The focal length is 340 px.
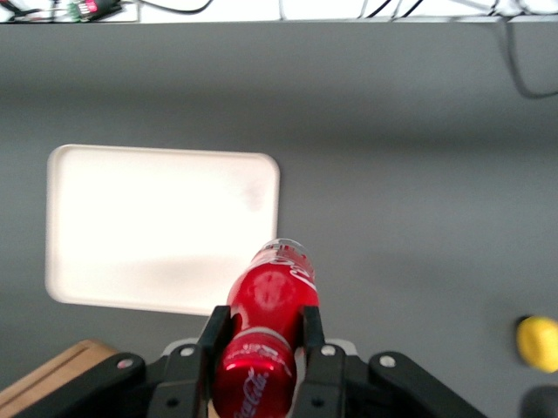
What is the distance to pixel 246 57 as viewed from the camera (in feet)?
1.76

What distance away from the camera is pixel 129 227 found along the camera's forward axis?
0.56 meters

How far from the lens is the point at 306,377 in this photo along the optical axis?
0.304ft

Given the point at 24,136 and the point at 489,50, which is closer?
the point at 489,50

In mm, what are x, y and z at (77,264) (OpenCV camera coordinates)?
(-350, 93, 567)

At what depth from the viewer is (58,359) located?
504 mm

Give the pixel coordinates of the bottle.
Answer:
[266,326]

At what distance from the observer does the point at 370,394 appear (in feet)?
0.31

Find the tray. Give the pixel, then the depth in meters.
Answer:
(132, 227), 0.558 meters

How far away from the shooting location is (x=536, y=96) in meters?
0.52

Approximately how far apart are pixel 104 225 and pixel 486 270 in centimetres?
63.2

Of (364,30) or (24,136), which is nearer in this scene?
(364,30)

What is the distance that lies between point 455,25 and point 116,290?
0.70 m

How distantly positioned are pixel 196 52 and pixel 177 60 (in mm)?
34

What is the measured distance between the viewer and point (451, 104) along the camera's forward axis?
52.4 cm

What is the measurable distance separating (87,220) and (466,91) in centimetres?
65.0

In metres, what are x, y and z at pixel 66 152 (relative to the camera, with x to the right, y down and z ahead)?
(-0.362, -0.095, 0.558)

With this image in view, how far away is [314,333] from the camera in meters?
0.12
